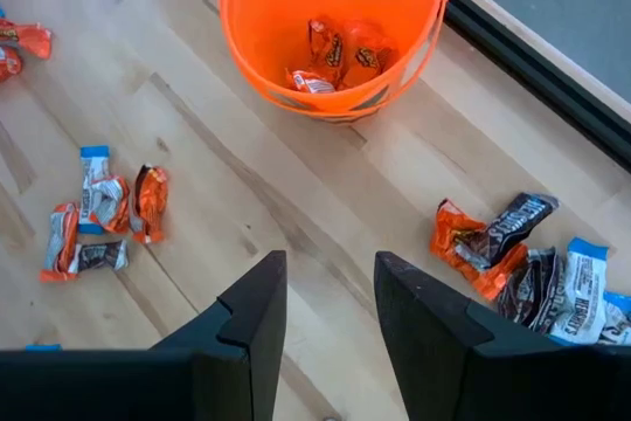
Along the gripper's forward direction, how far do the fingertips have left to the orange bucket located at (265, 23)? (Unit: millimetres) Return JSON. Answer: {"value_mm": 252}
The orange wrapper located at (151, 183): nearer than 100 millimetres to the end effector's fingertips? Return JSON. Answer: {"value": false}
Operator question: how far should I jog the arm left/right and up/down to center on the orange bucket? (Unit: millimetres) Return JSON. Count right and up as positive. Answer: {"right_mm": -42, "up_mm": 88}
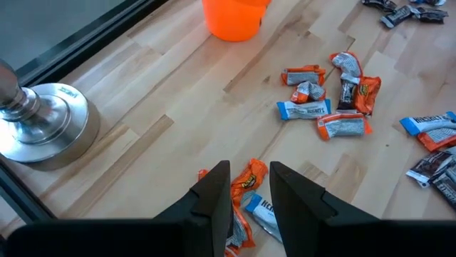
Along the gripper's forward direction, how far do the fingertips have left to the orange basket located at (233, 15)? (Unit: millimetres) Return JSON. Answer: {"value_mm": 323}
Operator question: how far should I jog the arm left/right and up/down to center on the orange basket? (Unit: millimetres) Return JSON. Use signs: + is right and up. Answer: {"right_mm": -6, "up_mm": 104}
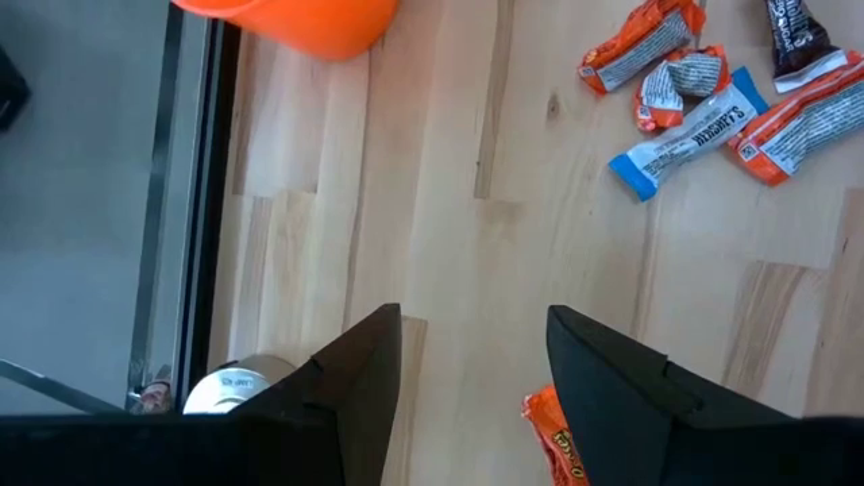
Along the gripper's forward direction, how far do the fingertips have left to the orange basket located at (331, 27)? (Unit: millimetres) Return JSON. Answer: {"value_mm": 227}
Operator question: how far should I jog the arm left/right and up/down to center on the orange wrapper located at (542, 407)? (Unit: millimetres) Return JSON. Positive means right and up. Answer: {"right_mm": 60, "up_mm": -145}
